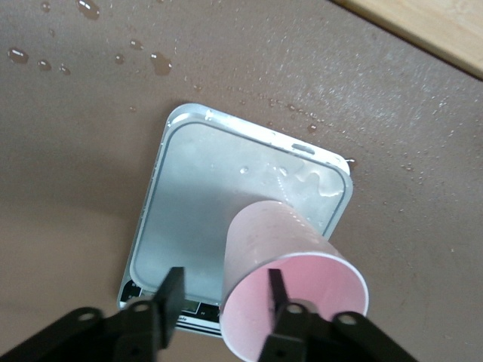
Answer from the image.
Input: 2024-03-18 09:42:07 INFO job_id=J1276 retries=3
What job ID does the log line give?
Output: J1276
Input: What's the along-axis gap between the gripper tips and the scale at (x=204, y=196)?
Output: 5 centimetres
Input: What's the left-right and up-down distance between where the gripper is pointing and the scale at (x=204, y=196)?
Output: left 2 centimetres; up 5 centimetres
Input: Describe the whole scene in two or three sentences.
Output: A pale, rounded rectangular device that looks like a kitchen scale sits on a brownish-grey surface dotted with water drops. A pink cup is over its lower part, with black gripper fingers reaching in from the bottom edge. A piece of light wood shows in the top right corner.
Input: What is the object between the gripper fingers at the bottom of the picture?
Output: A pink cup
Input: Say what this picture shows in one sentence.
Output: A robot gripper is at a pink cup that rests on a pale, flat device like a kitchen scale, on a wet brownish-grey surface.
